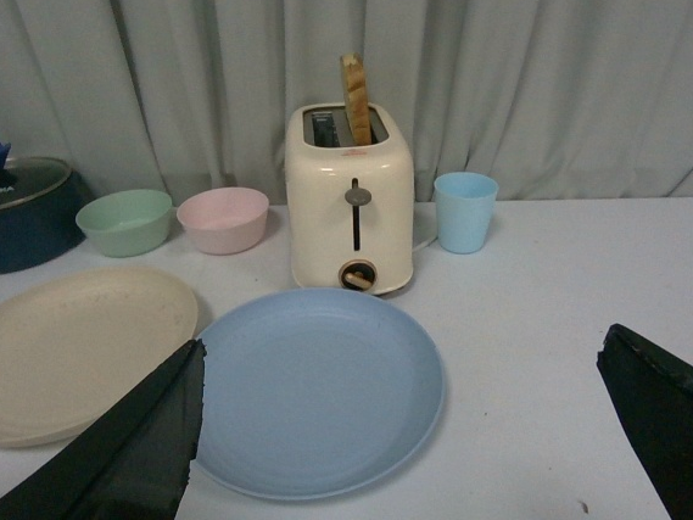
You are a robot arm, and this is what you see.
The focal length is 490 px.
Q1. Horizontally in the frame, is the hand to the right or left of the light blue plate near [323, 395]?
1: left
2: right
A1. 2

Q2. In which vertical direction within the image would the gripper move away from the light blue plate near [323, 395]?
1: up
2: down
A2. 1

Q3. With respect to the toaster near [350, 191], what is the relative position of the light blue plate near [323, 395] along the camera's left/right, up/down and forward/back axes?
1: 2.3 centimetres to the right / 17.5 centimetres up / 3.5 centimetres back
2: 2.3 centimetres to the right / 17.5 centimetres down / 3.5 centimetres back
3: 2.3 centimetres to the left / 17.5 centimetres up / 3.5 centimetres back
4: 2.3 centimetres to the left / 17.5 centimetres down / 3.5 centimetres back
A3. 4

